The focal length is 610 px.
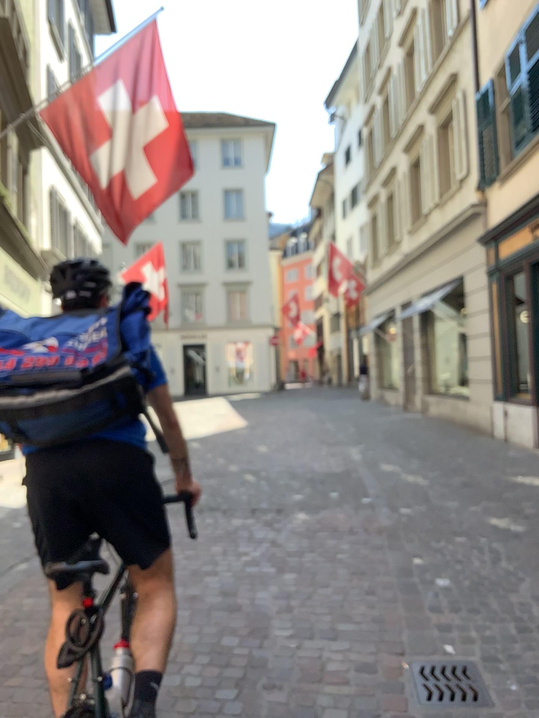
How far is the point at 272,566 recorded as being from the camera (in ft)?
13.7

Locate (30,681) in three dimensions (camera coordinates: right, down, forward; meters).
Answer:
(-1.12, 1.52, 2.83)

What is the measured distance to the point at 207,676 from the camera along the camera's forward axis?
111 inches

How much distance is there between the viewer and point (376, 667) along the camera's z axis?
9.41 feet

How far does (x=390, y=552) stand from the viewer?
14.5 feet

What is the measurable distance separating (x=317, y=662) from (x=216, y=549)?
5.76 ft

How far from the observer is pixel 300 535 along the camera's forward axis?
4.84m

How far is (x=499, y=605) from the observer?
350 centimetres

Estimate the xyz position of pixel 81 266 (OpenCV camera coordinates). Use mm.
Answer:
(-682, -327, 2188)

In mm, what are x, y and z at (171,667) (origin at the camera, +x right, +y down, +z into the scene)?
(-474, 1482, 2893)

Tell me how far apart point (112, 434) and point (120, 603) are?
455 mm

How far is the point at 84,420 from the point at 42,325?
44cm

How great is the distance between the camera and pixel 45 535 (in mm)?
1711

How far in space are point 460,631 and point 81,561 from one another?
7.77 feet

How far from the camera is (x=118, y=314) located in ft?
5.88

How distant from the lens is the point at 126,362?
5.75 feet
